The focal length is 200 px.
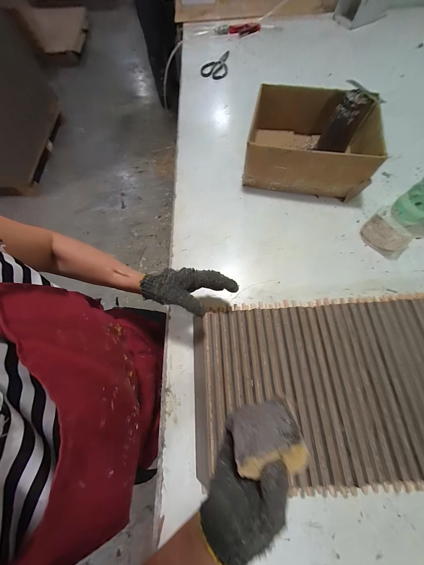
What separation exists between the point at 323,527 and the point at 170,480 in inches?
10.65

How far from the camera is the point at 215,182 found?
2.002 ft

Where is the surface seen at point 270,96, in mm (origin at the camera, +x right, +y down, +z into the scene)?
(159, -502, 550)

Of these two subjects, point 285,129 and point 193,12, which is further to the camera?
point 193,12

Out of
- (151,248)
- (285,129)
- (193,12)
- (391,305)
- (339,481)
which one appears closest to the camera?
(339,481)

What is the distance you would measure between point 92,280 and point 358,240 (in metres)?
0.627

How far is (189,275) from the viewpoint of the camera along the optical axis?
0.359 m

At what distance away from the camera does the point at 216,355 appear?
0.399m

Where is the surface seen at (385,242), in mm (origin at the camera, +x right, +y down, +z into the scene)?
(418, -96, 490)

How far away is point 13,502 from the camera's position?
0.471ft

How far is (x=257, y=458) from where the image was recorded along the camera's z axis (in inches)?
8.22

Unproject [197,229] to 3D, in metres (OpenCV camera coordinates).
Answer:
(-0.041, -0.144, 0.556)

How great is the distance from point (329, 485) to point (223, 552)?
0.693 ft

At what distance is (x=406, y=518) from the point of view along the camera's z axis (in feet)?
1.118

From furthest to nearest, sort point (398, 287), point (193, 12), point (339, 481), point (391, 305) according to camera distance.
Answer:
point (193, 12) > point (398, 287) > point (391, 305) > point (339, 481)

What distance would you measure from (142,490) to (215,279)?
1290 millimetres

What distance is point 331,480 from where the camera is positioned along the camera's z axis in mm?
323

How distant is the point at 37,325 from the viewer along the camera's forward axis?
7.03 inches

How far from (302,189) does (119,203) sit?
1542 millimetres

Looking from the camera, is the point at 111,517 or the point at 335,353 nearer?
the point at 111,517

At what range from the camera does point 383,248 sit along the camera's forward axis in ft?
1.637

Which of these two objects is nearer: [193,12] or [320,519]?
[320,519]

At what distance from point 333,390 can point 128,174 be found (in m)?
1.999
